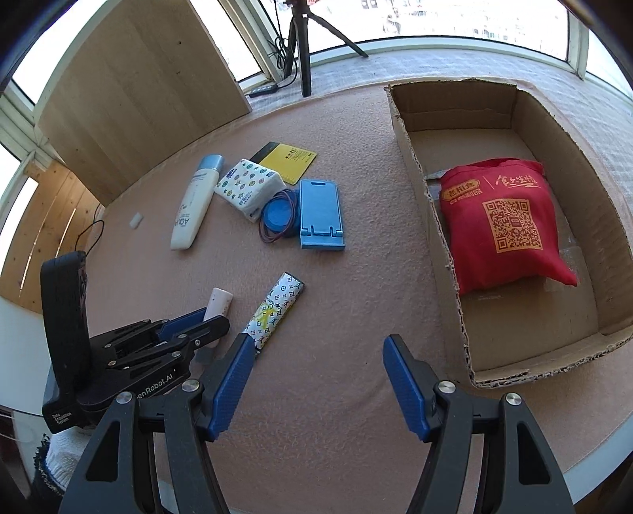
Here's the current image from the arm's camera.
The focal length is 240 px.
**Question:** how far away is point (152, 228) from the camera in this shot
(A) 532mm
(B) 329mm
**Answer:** (B) 329mm

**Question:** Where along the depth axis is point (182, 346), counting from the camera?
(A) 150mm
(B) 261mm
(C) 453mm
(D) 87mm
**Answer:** (A) 150mm

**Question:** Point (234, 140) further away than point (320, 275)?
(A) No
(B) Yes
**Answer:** (B) Yes

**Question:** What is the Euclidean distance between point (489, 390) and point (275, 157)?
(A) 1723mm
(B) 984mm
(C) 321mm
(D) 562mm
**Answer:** (C) 321mm

